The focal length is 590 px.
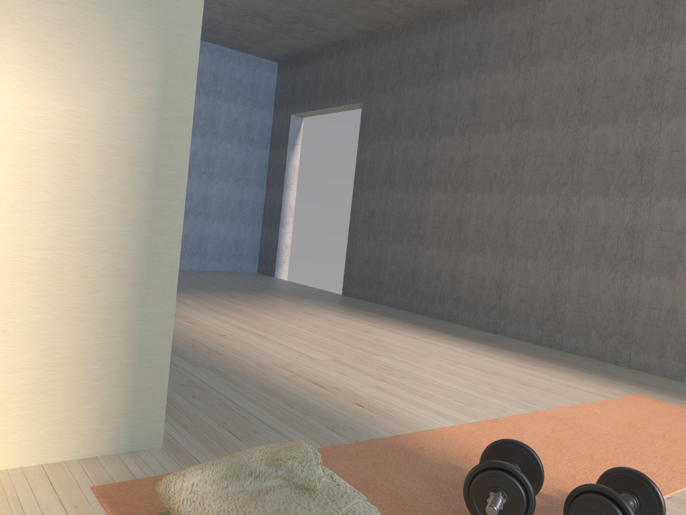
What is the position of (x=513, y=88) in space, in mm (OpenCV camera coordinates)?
(1363, -1352, 4748)

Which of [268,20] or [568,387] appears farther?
[268,20]

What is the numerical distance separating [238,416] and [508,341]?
2.82 m

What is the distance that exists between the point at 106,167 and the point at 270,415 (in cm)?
107

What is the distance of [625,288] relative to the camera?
155 inches

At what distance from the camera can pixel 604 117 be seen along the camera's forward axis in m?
4.12

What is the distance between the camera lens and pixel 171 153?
1710 millimetres

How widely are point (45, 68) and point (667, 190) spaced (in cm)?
360

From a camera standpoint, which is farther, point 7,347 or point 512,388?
point 512,388

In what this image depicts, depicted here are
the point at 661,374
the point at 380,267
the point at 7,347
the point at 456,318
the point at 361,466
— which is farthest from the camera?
the point at 380,267

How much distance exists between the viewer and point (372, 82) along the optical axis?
6.18 m

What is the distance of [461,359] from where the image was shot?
3.61 meters

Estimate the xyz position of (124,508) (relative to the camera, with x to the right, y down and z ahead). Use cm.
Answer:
(-51, 59, 140)

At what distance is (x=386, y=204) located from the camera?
5.89 meters

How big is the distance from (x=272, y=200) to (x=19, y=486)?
20.9 ft

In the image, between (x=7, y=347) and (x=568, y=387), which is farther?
(x=568, y=387)

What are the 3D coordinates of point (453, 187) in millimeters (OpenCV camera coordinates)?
(965, -613, 5204)

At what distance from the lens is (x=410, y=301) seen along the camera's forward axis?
555cm

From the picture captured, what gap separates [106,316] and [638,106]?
12.0 ft

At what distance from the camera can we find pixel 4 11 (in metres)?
1.43

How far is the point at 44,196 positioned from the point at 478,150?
4034mm

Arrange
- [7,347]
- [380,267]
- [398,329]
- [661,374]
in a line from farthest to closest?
1. [380,267]
2. [398,329]
3. [661,374]
4. [7,347]

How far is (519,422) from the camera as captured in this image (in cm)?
243
